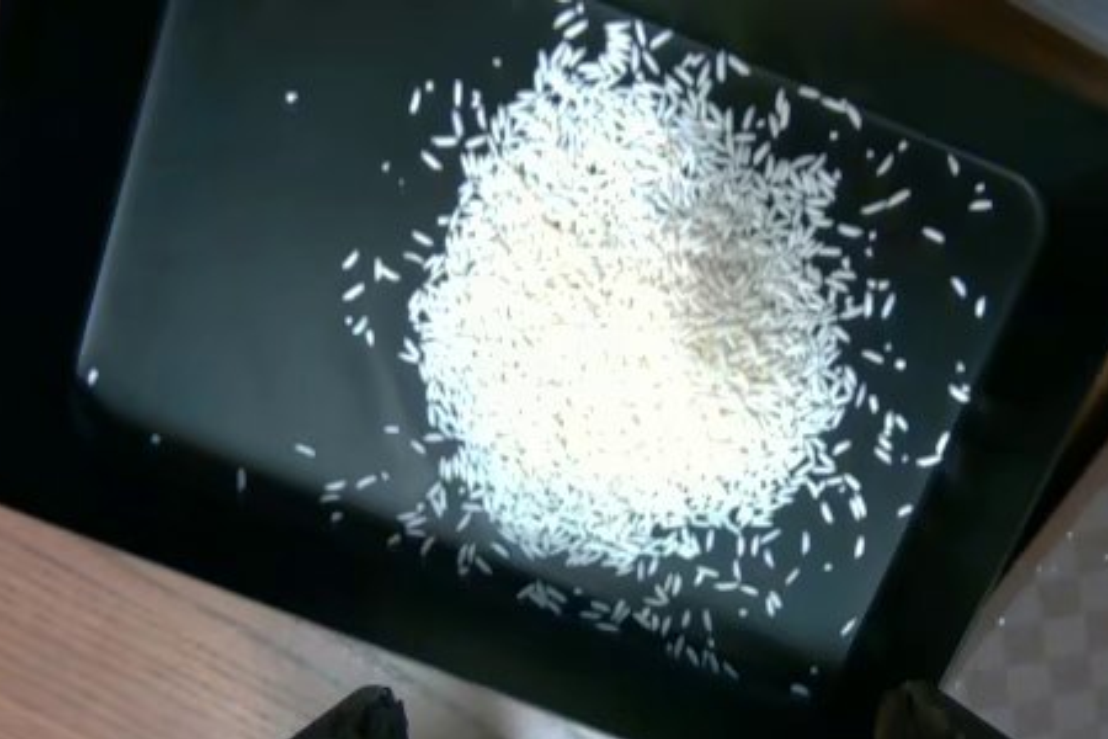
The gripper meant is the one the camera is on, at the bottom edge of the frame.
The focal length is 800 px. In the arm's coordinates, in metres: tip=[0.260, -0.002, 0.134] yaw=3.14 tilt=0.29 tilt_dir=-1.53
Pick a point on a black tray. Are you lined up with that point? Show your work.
Black tray: at (25, 439)
Going straight down, the gripper lands at: (640, 482)
Error right in the picture: about -0.173 m
Error up in the picture: about 0.013 m
Picture right, in the arm's axes = (cos(yaw), sin(yaw)) = (cos(3.14), sin(3.14)) = (-1.000, 0.002)
Picture up, in the arm's axes = (-sin(yaw), cos(yaw)) = (-0.002, -1.000)
Move = error right * picture right + error up * picture up = -0.173 * (-1.000, 0.002) + 0.013 * (-0.002, -1.000) = (0.173, -0.013) m
Goal = tip + move = (0.260, -0.002) + (0.173, -0.013) = (0.433, -0.015) m
Length of the move = sqrt(0.173^2 + (-0.013)^2) = 0.173 m
Lined up (within 0.02 m)? 0.173 >= 0.02, so no
